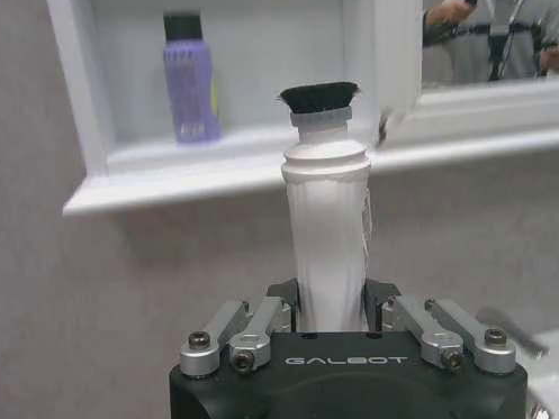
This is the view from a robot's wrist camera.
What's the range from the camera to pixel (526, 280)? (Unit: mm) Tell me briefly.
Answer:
In this image, the depth of pixel (526, 280) is roughly 622 mm.
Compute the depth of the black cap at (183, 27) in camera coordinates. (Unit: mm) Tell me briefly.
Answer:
In this image, the depth of the black cap at (183, 27) is roughly 383 mm.
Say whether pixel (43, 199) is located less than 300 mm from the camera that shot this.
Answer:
no
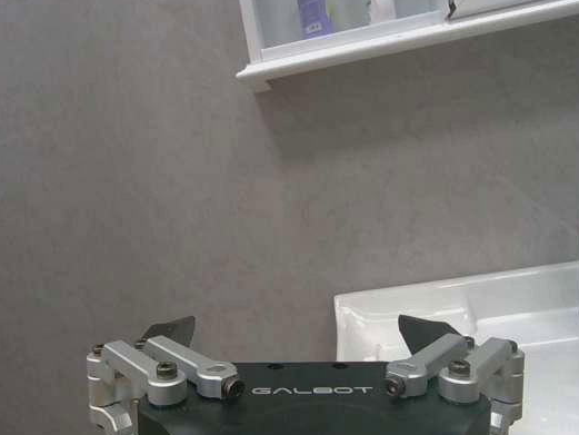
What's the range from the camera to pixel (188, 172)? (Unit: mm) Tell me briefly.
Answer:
In this image, the depth of pixel (188, 172) is roughly 755 mm.
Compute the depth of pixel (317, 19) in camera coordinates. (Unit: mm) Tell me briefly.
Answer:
In this image, the depth of pixel (317, 19) is roughly 617 mm.
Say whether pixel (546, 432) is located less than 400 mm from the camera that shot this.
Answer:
no
